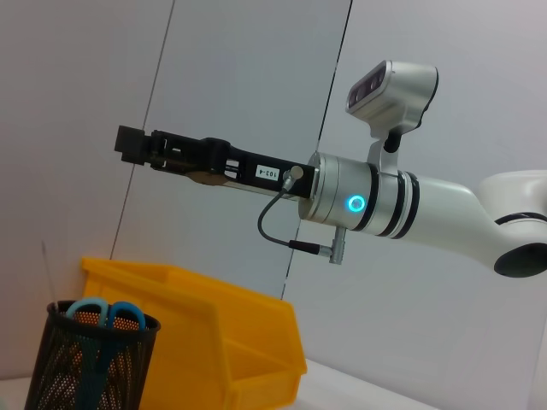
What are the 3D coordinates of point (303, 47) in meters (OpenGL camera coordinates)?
(0.057, 0.255, -0.831)

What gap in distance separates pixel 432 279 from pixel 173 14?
1.747 ft

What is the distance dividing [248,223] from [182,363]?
34.8 centimetres

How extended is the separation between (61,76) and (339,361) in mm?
604

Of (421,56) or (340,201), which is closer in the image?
(340,201)

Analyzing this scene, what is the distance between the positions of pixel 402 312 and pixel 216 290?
348 millimetres

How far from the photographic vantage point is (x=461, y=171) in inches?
31.91

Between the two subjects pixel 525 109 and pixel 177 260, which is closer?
pixel 177 260

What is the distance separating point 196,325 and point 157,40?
1.041ft

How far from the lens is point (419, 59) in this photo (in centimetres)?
86.9

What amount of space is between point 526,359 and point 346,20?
62.0cm

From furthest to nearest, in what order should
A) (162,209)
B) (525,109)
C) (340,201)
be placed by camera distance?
1. (525,109)
2. (162,209)
3. (340,201)

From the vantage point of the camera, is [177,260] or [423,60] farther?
[423,60]

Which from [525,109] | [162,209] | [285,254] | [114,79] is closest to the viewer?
[114,79]

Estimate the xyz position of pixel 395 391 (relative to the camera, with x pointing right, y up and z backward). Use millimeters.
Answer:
(195, -283, -803)

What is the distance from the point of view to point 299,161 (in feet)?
2.904

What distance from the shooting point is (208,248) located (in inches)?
28.39

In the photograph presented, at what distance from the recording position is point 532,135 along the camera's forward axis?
30.46 inches

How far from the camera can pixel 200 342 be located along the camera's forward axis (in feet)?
1.502

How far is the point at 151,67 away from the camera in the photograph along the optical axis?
1.899ft

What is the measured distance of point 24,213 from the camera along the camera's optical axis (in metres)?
0.485

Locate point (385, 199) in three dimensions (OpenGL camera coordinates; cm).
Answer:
(9.1, 0.6, -40.3)

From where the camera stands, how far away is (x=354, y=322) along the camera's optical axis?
33.41 inches
